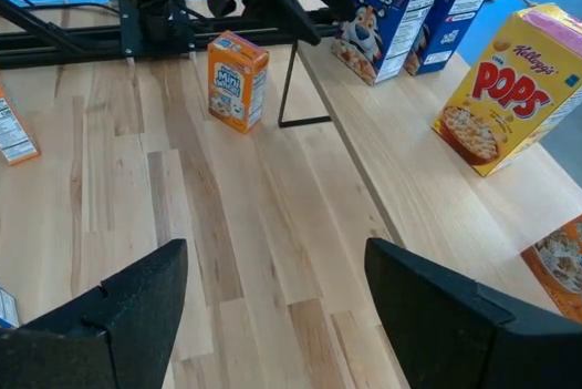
To get the blue cereal box near (443, 37) out of the picture by the shortest sideways route, do I slide it right or left? Right.
Would a gripper starting at the left edge of the image have more or less risk of hitting the blue cereal box near (443, 37) than one at the right edge? Less.
